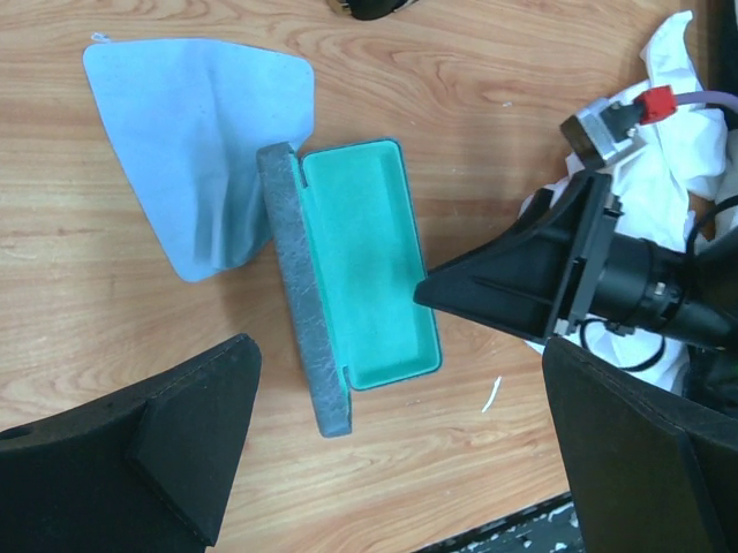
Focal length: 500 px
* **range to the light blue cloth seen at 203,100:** 29.4 centimetres
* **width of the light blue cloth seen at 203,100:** 12.2 centimetres
